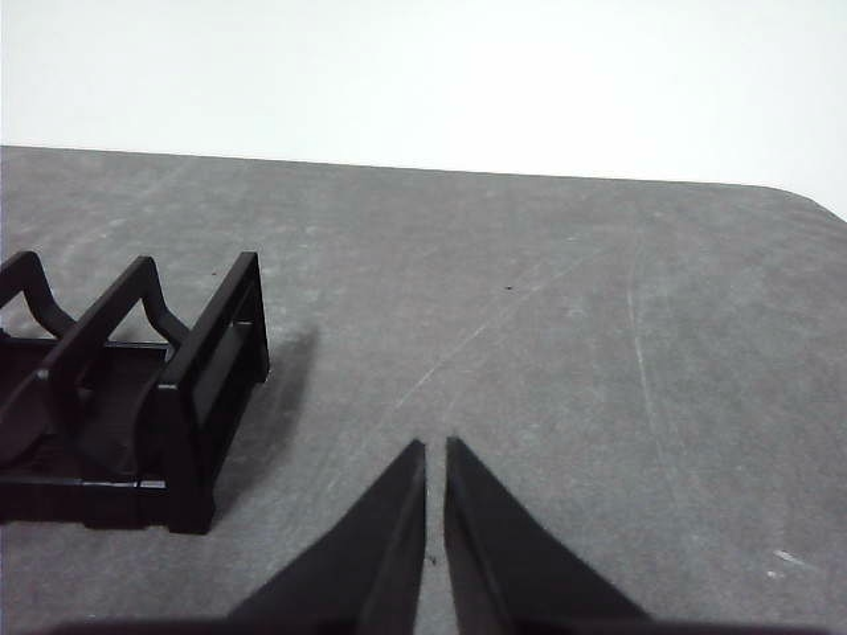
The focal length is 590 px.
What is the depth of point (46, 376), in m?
0.219
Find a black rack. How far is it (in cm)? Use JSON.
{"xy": [134, 462], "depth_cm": 25.2}
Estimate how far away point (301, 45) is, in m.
0.644
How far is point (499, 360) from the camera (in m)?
0.379
